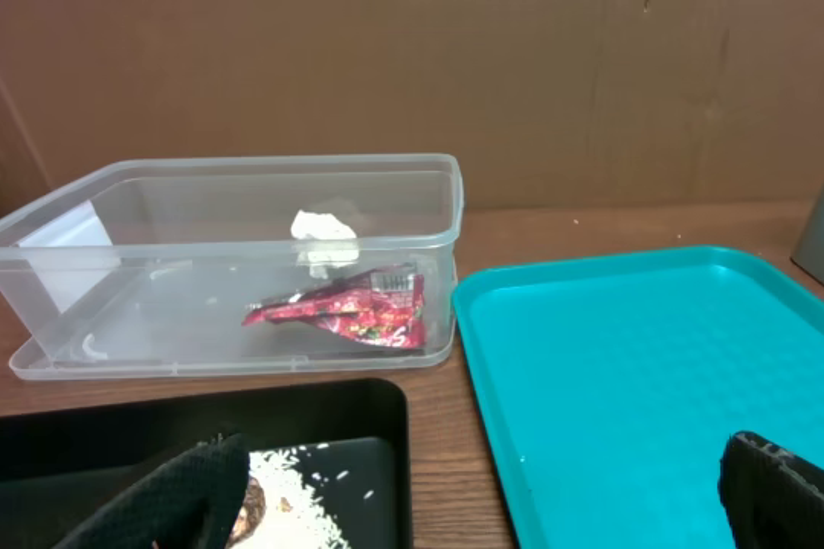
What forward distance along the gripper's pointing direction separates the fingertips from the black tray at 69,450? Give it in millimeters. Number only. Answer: 132
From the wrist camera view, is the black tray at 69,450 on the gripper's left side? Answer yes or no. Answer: Yes
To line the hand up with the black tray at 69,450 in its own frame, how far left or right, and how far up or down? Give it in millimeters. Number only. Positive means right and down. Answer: (-233, 137)
